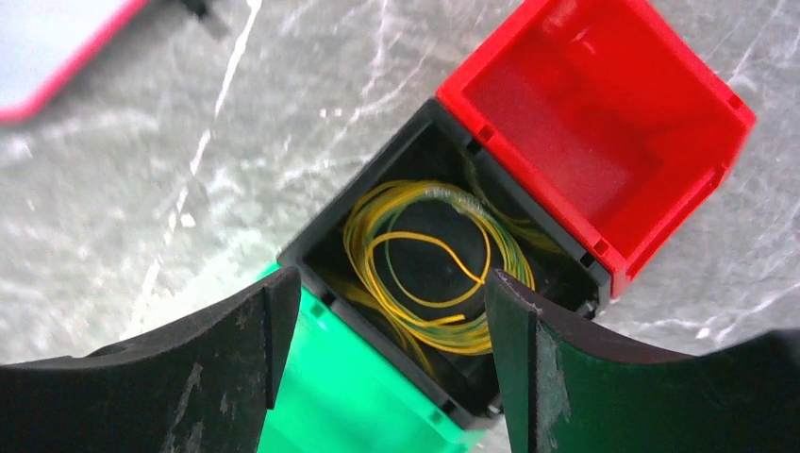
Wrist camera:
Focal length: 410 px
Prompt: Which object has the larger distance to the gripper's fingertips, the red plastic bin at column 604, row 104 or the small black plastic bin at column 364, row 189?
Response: the red plastic bin

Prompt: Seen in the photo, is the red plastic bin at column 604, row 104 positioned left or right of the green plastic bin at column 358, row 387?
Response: right

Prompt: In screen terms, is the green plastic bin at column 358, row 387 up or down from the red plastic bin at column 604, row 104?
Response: down

